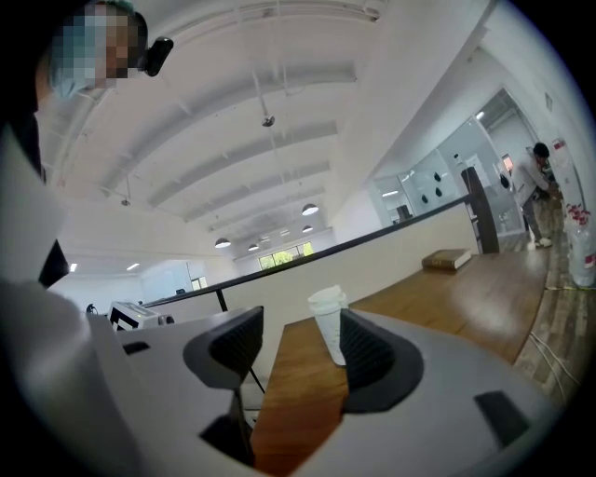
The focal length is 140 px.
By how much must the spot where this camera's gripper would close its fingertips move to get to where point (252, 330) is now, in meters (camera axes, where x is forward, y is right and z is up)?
(-0.016, -0.027, -0.015)

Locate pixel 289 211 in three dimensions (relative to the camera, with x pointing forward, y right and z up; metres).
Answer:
(5.645, -0.414, 1.121)

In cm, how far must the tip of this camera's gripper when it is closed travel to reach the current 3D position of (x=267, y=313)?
62.6

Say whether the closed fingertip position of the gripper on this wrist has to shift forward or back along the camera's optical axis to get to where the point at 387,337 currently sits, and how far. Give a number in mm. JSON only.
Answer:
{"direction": "back", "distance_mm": 49}

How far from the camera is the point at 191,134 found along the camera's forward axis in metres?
1.832

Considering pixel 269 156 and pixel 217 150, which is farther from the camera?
pixel 269 156

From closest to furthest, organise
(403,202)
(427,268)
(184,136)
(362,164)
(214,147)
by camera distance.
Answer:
(427,268), (184,136), (214,147), (362,164), (403,202)

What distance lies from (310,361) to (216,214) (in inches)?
202.11

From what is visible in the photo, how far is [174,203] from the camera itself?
3.168m

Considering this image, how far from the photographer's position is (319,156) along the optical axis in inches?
147.40

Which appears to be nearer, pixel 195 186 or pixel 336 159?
pixel 195 186

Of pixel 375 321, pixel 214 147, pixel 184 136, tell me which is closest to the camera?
pixel 375 321

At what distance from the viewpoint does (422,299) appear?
0.391m

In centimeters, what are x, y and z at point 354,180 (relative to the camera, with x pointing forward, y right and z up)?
(342.4, 145.2, 154.0)

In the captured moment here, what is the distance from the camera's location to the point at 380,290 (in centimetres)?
63.5

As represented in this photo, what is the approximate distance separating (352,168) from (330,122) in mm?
1246

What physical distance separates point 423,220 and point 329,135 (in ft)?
10.850

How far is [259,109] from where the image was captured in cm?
193.4

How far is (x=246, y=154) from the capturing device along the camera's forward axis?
9.411 ft

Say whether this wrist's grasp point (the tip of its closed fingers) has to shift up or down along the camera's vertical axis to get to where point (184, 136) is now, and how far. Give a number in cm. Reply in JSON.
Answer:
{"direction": "up", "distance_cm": 190.5}

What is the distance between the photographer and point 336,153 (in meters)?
3.658

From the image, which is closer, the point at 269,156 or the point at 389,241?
the point at 389,241

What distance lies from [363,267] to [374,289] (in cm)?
12.7

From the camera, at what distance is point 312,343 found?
415 mm

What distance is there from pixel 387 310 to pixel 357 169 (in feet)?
11.339

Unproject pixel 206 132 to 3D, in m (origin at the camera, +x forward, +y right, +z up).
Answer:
(1.960, -1.725, 1.964)

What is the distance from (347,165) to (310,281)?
12.214ft
